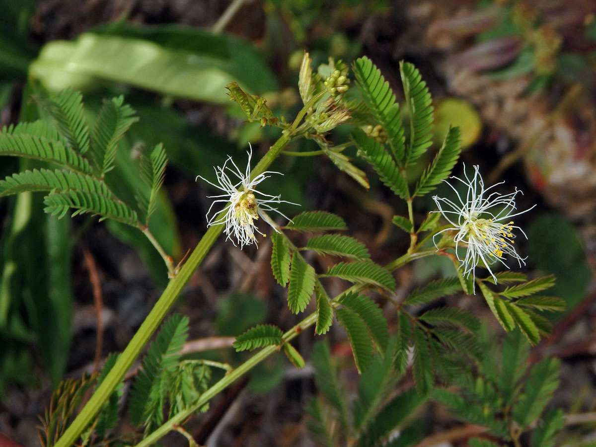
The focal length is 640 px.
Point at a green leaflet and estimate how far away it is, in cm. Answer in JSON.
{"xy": [381, 104], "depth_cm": 13.6}
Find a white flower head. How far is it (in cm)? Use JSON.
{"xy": [482, 223], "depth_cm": 13.6}
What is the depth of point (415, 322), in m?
0.141
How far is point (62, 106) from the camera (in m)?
0.151
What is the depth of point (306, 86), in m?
0.125
